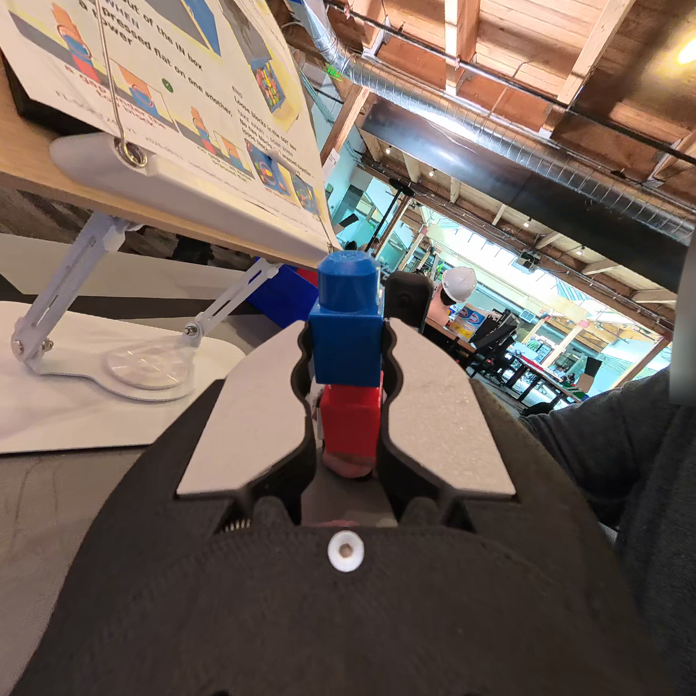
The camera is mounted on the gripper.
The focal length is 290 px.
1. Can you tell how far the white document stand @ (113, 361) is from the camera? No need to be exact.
around 25 cm
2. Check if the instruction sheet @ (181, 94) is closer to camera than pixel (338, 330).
no
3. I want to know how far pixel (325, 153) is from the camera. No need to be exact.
around 423 cm
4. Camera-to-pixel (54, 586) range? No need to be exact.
around 13 cm
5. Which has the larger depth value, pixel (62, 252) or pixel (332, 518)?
pixel (62, 252)
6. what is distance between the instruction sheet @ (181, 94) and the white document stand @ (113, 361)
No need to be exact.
around 20 cm
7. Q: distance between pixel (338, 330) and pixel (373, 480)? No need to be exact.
around 24 cm
